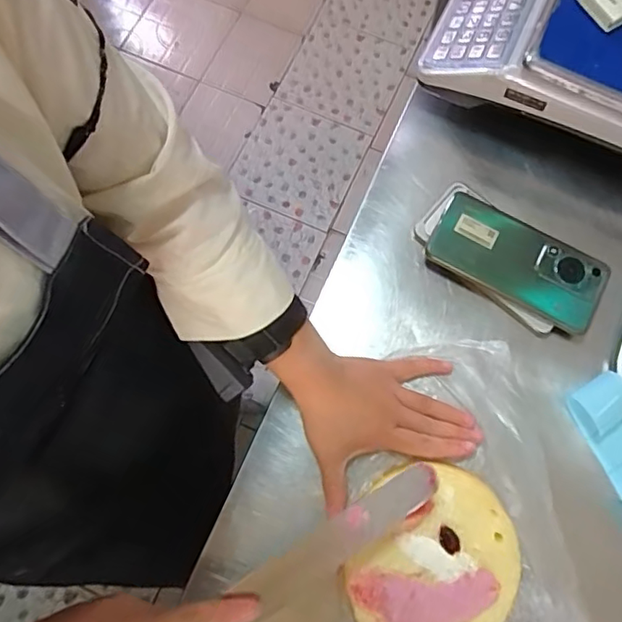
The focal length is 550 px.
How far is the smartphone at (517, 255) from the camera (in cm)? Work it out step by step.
Opposite edges: (434, 227), (596, 310)
Real size parallel to the image plane: about 17.5 cm
Size in pixels = sqrt((596 - 434)^2 + (310 - 227)^2) = 182 px
Depth = focal length * real size / size in pixels = 550 * 17.5 / 182 = 52.9 cm
